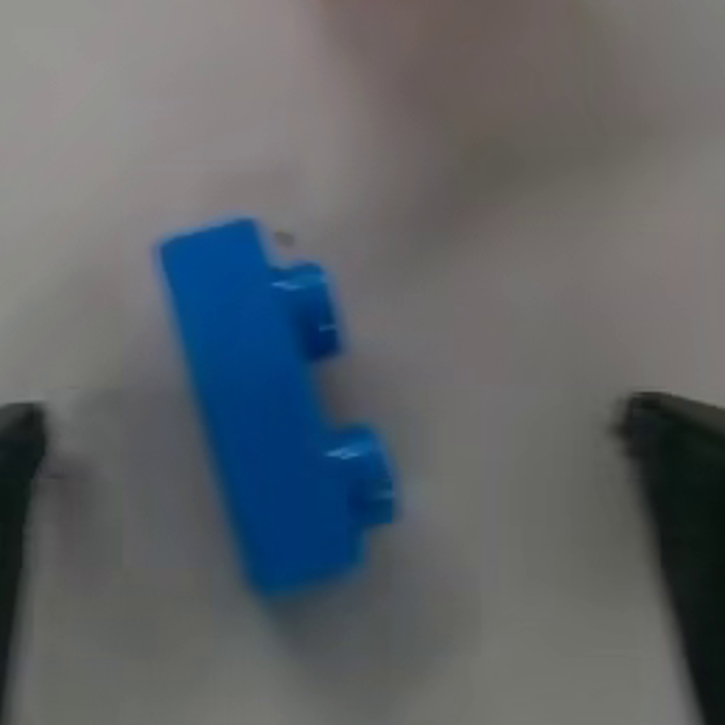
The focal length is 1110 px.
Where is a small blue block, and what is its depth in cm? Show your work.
Pixel: (278, 407)
Opposite edges: (230, 222), (334, 577)
Span in the image = √((334 − 230)² + (577 − 222)²) = 370 px
True span ≈ 3.2 cm
Depth = focal length × true span ÷ span in the image = 1110 × 3.2 ÷ 370 = 9.6 cm
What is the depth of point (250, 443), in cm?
9.2
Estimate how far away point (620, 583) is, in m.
0.098
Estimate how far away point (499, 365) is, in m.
0.106
